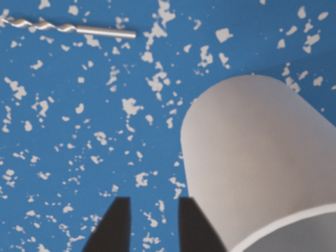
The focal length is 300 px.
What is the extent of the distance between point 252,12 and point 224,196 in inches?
4.30

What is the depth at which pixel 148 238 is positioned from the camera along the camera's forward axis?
9.85 inches

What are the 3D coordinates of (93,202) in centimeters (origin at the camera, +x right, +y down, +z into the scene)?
(-5.7, 5.9, 23.0)

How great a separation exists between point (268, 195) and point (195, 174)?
0.169 ft

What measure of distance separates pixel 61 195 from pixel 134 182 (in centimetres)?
5.7

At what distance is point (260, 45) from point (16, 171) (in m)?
0.185

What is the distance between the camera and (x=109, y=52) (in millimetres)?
178

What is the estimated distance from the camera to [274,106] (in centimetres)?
14.6

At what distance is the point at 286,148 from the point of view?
0.115 m

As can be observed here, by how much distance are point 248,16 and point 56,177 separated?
0.167 metres

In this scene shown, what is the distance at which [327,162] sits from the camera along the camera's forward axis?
105mm

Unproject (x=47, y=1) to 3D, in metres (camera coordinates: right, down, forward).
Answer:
(-0.066, -0.068, 0.163)

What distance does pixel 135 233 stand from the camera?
0.810 ft

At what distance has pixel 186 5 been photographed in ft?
0.550

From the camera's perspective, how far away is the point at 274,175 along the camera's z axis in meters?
0.105

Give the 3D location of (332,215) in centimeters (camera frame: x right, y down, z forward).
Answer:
(8.8, 4.8, 16.6)

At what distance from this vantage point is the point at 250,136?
12.9 cm

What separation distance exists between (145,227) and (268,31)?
170mm

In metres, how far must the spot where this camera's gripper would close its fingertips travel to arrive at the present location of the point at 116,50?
0.114
